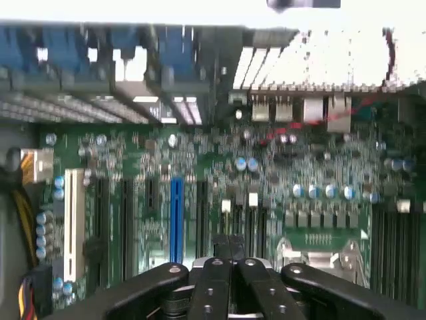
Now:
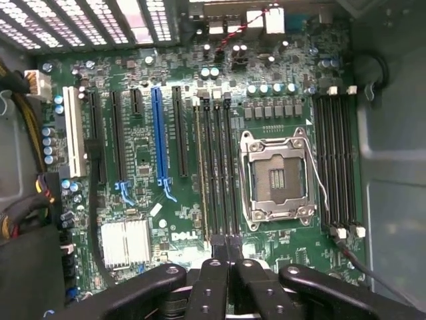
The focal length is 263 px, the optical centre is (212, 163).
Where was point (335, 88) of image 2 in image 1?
[407, 204]
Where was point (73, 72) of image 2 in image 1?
[80, 149]
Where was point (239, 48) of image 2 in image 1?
[288, 139]
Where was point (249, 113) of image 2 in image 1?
[291, 220]
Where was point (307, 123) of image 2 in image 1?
[363, 235]
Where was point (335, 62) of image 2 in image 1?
[408, 164]
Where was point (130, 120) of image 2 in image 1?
[143, 213]
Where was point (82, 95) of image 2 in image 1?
[87, 181]
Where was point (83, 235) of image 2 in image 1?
out of view
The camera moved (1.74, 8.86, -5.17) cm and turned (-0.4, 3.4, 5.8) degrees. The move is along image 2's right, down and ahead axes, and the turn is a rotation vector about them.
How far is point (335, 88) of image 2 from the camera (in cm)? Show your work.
Match in image 1: (407, 204)
Lens distortion: small
Without the rotation = (407, 204) rotated by (0.4, -3.4, -5.8) degrees = (387, 182)
Shift in y = 182 - 88 = 94 px
Pixels from centre = 182 - 163 = 19 px
Depth = (focal length · move down - pixels from centre · move ahead) / shift = (263 · 8.86 - 19 · (-5.17)) / 94 = (2330.18 - (-98.23)) / 94 = 2428.41 / 94 = 25.8 cm
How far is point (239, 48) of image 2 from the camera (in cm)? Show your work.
Match in image 1: (288, 139)
Lens distortion: small
Without the rotation = (288, 139) rotated by (0.4, -3.4, -5.8) degrees = (269, 131)
Shift in y = 131 - 48 = 83 px
Pixels from centre = 131 - 163 = -32 px
Depth = (focal length · move down - pixels from centre · move ahead) / shift = (263 · 8.86 - (-32) · (-5.17)) / 83 = (2330.18 - 165.44) / 83 = 2164.74 / 83 = 26.1 cm
